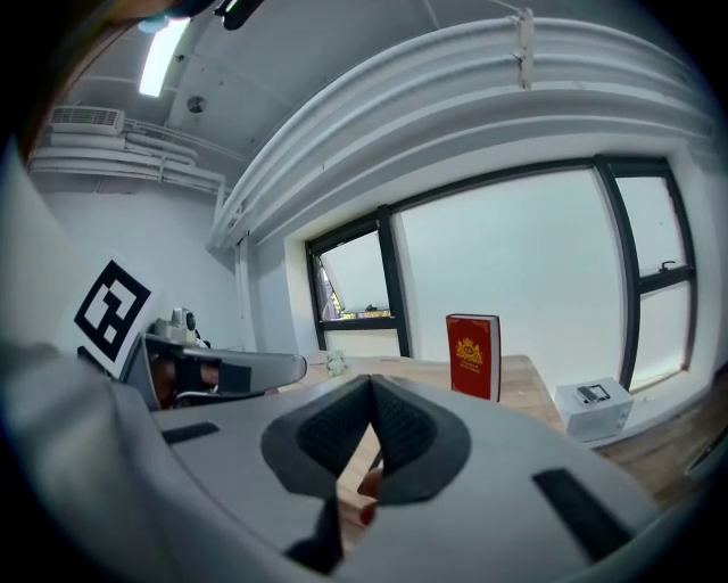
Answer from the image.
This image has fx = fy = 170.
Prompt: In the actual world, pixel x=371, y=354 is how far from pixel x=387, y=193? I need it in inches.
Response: Approximately 50.2 inches

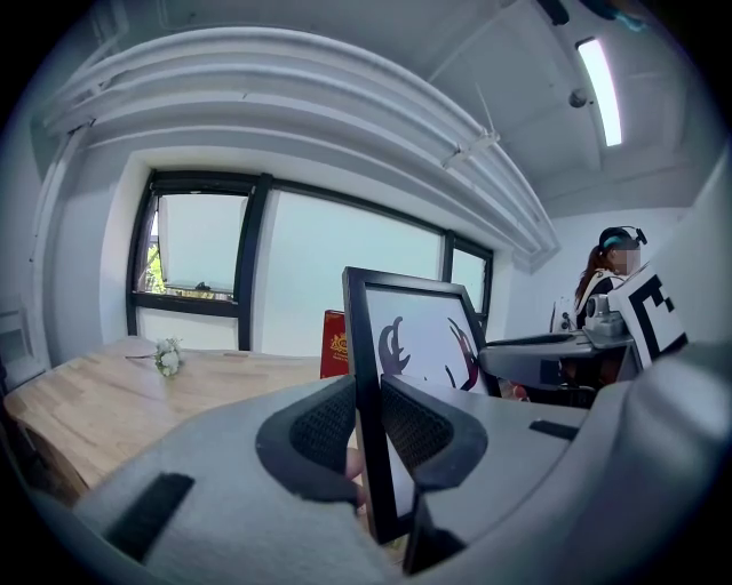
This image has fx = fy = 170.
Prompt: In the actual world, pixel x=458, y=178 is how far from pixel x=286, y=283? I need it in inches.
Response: Approximately 58.5 inches

